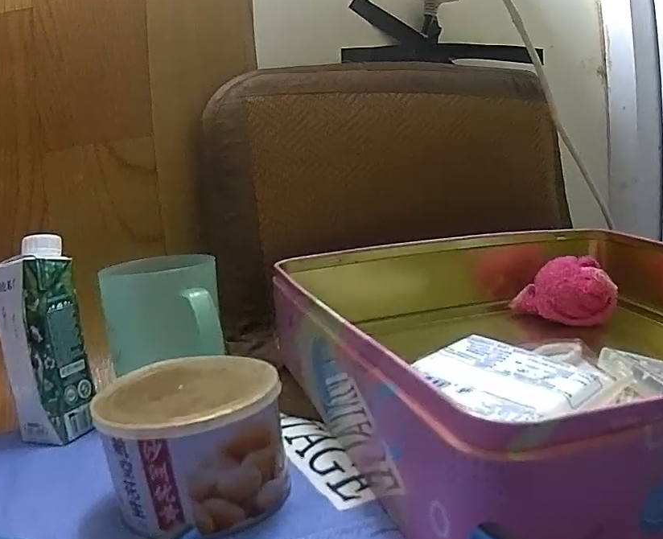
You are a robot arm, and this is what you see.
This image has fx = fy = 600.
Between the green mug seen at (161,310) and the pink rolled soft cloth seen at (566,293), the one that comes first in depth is the green mug.
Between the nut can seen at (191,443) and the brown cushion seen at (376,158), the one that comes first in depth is the nut can.
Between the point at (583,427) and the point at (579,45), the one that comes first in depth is the point at (583,427).
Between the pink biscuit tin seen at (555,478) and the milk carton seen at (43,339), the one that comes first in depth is the pink biscuit tin.
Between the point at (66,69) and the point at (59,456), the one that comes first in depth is the point at (59,456).
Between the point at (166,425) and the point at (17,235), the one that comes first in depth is the point at (166,425).
